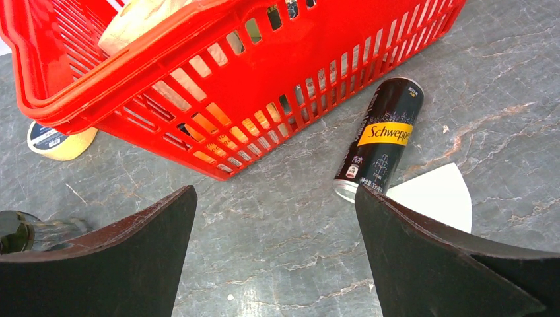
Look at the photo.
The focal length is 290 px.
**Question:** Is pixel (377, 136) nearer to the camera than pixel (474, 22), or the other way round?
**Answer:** pixel (377, 136)

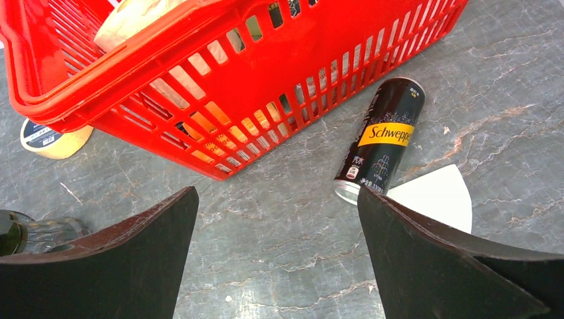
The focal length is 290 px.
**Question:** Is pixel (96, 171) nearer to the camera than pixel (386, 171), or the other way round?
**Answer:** pixel (386, 171)

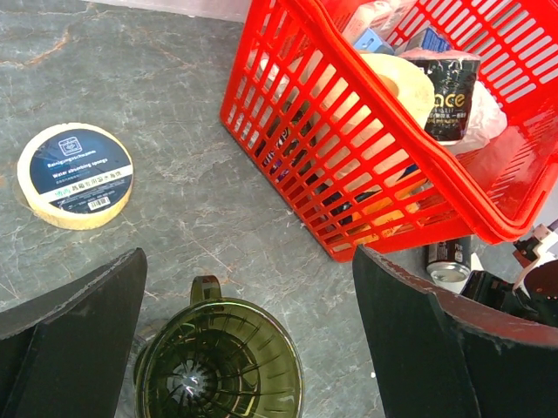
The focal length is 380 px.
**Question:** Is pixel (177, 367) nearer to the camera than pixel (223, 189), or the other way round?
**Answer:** pixel (177, 367)

